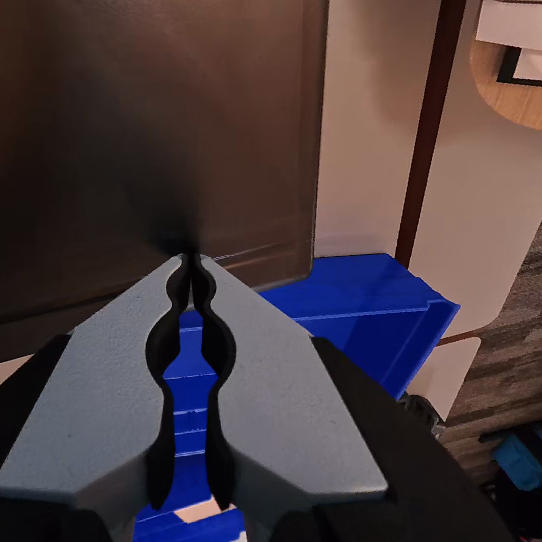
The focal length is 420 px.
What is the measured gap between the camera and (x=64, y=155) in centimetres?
11.4

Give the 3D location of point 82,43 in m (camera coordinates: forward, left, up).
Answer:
(0.101, 0.048, 0.057)

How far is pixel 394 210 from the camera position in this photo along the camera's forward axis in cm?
47.6

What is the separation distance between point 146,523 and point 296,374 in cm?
77.6

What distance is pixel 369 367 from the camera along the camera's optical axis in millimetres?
561

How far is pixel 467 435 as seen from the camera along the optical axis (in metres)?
2.987

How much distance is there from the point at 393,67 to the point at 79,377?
0.375 m

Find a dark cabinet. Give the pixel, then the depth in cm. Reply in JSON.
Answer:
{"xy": [14, 39], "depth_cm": 9.4}

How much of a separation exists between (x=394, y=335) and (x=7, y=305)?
1.474 ft

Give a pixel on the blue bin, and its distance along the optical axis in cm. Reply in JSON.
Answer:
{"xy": [365, 313], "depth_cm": 39.8}

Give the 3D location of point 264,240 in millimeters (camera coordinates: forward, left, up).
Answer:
(162, 5, 11)

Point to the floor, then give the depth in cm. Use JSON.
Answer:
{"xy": [490, 396], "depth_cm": 268.9}

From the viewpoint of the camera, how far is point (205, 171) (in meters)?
0.135

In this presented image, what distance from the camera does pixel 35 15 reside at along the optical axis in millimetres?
93

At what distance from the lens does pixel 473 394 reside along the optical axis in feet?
8.560

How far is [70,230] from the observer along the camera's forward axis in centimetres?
12.8
